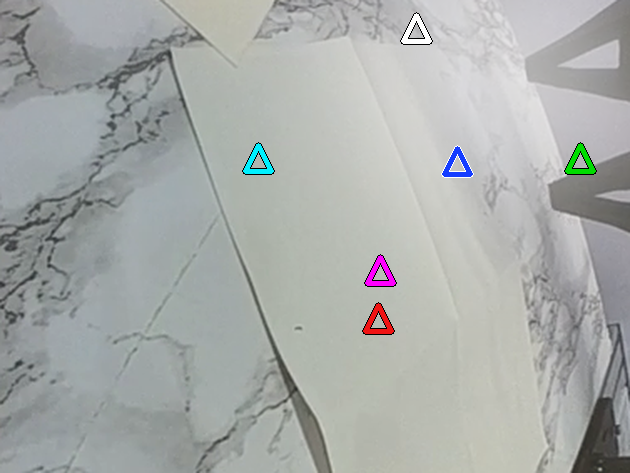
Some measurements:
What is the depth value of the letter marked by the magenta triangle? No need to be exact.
Approx. 9 inches.
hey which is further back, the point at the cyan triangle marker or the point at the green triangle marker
The point at the green triangle marker.
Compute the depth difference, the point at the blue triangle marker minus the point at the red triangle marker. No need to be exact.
Approx. 3 inches.
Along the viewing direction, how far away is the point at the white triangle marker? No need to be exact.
Approx. 12 inches.
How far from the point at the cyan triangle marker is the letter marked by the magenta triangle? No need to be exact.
Approx. 3 inches.
